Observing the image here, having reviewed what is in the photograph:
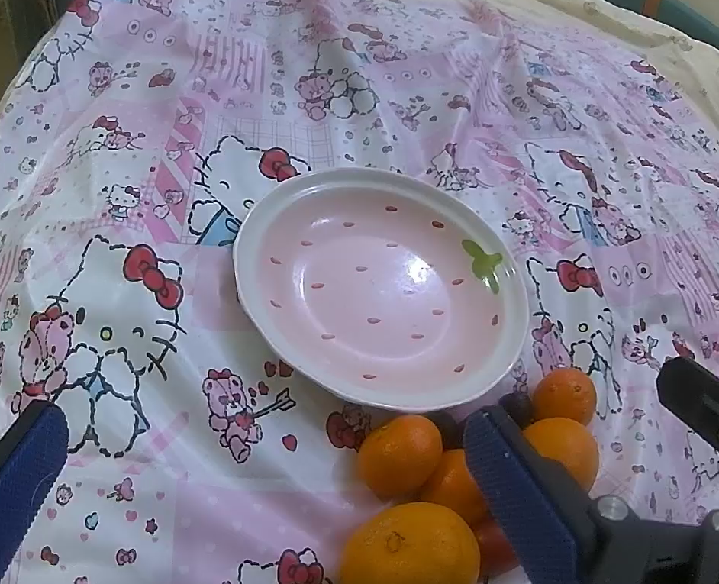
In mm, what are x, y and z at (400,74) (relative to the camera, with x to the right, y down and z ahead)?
(57, -255, 517)

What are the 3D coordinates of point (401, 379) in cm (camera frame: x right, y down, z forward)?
(2.6, 5.2, 27.6)

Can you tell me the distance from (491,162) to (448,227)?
0.430 ft

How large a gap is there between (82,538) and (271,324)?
0.153m

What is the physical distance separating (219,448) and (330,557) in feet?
0.257

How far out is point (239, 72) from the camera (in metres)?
0.436

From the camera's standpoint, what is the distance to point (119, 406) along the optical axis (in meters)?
0.207

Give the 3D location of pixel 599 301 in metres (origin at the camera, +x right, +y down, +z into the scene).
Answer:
(0.192, 0.009, 0.339)

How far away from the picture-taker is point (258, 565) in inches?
7.41

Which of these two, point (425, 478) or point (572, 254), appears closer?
point (425, 478)

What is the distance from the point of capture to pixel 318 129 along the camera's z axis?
1.355ft

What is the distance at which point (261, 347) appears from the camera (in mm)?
263

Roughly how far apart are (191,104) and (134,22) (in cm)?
15.1

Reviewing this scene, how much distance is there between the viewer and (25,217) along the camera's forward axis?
0.910ft

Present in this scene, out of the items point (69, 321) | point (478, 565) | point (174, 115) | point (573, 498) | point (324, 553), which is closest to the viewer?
point (573, 498)

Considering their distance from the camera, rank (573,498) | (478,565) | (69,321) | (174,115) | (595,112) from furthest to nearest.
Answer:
(595,112), (174,115), (69,321), (478,565), (573,498)

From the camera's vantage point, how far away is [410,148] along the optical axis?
42.4 centimetres

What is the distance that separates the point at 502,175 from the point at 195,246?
29.5cm

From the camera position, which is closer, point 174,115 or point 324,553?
point 324,553

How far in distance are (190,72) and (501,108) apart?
1.172 feet

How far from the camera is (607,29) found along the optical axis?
0.926 meters

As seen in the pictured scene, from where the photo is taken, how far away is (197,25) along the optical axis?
18.19 inches
